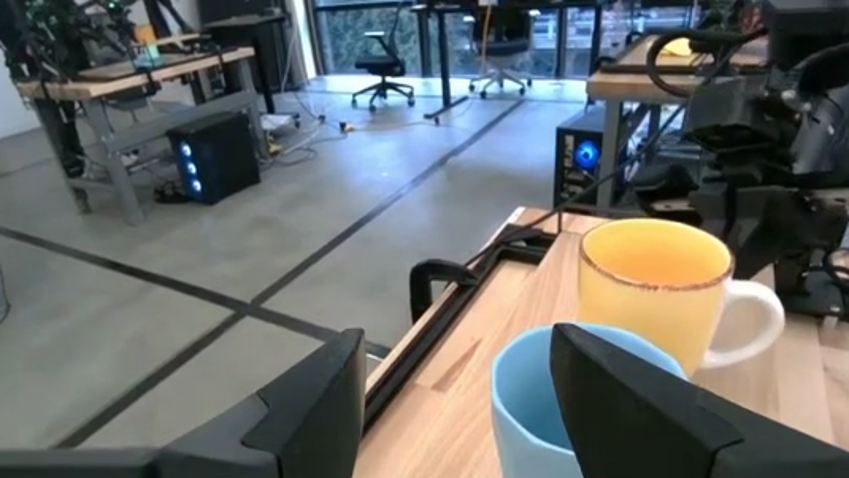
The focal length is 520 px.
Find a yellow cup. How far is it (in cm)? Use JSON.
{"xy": [659, 288], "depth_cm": 28.1}
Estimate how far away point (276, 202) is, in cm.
328.7
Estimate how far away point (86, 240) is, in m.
3.030
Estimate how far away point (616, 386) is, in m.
0.077
